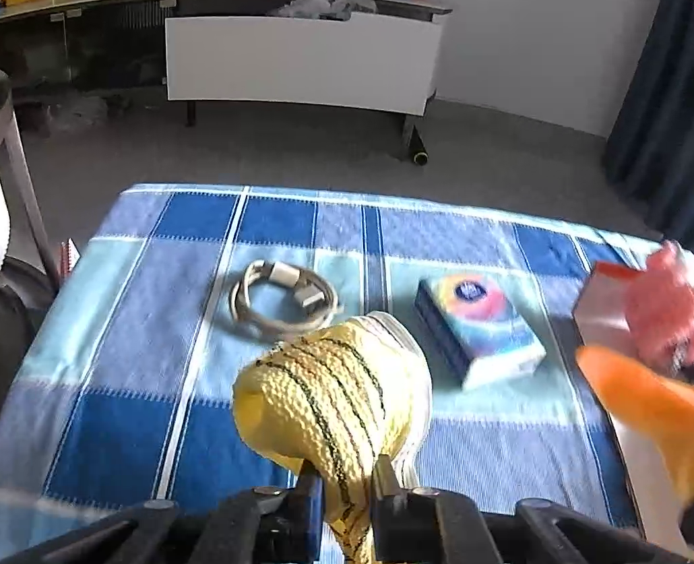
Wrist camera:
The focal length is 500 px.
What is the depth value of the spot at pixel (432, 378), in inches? 11 inches.
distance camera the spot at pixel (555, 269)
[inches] 15 inches.
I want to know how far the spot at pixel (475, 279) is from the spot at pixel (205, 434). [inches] 7 inches.
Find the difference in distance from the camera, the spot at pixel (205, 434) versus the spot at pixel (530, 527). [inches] 6 inches.
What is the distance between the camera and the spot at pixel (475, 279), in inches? 12 inches.
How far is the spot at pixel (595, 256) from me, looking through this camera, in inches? 16 inches.
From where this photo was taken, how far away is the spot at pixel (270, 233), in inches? 14 inches.
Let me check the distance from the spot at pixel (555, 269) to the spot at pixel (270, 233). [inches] 9 inches.
